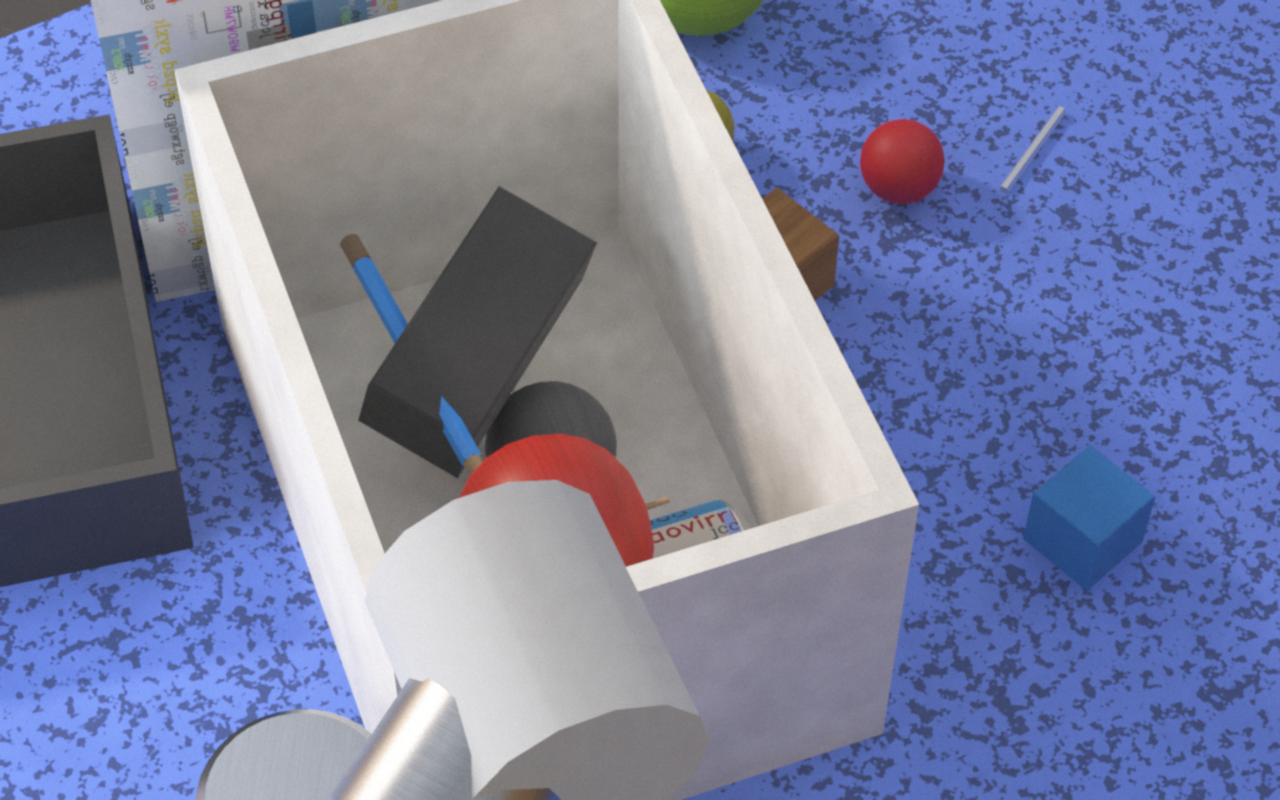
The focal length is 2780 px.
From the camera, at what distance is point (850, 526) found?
3.304ft

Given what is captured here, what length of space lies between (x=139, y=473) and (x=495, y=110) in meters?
0.220

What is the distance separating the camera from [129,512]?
1169mm

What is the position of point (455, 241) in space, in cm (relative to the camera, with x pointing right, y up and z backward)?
(-8.4, 7.2, -126.8)

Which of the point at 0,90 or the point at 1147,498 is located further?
the point at 0,90

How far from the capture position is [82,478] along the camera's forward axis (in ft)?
3.772

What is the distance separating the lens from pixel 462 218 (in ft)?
4.125

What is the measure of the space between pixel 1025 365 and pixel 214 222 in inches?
14.64

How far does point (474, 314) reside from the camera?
115.9 centimetres

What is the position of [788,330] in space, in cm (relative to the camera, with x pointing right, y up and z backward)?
(5.7, 2.7, -107.2)

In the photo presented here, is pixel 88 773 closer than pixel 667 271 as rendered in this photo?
Yes

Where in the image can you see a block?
(477,328)

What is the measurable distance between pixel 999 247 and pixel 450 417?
307mm

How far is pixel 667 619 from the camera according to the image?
1013 millimetres

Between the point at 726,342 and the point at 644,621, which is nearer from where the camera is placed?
the point at 644,621

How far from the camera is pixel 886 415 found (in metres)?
1.245

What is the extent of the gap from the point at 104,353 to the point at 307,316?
0.093m

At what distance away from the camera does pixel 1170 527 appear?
1211 millimetres
